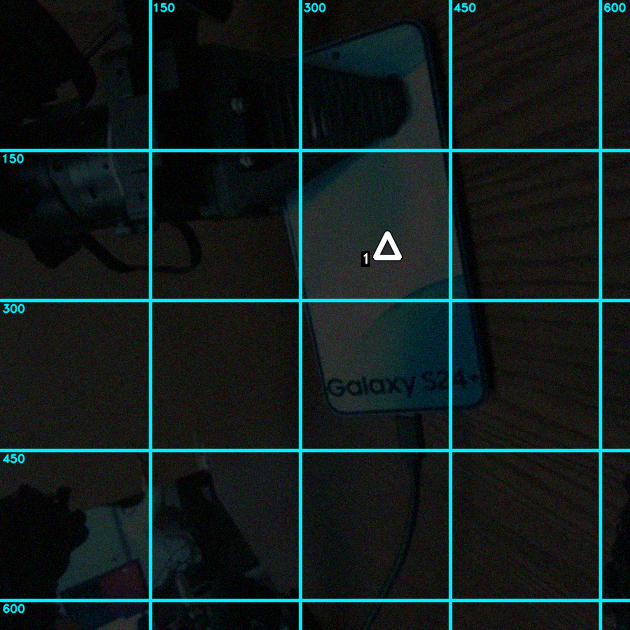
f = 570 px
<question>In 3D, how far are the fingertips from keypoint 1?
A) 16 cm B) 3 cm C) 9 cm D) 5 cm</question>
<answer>A) 16 cm</answer>
